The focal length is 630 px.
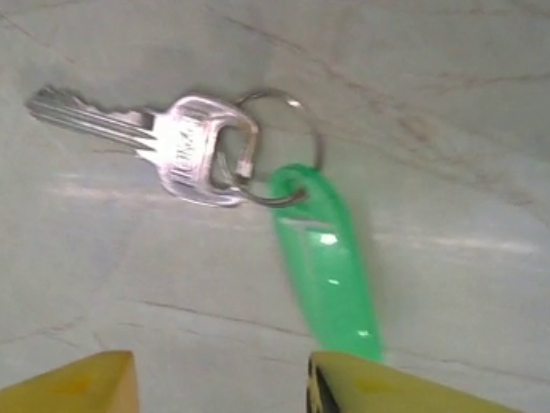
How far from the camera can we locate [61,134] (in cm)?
13.7

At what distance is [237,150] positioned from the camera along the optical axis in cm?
13.1

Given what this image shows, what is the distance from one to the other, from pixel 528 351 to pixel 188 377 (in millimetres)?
77

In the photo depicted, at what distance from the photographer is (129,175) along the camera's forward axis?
138mm

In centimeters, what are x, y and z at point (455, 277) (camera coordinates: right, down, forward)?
(3.7, 1.4, 13.4)

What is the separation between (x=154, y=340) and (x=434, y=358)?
0.213ft

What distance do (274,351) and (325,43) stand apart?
7.3 centimetres

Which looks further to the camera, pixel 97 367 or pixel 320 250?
pixel 320 250

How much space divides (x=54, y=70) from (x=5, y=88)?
14 mm

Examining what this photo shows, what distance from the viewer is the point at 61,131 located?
13.6 cm

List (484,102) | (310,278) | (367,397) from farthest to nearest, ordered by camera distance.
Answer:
(310,278)
(484,102)
(367,397)

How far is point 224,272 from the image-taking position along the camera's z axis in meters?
0.144

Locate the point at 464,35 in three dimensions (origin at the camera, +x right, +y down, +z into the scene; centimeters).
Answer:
(3.4, -3.1, 11.4)

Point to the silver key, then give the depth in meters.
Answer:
(170, 140), 0.132 meters

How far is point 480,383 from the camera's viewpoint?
0.471 ft

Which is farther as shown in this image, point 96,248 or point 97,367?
point 96,248

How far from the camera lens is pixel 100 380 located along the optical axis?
80 millimetres

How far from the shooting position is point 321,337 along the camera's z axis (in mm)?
145
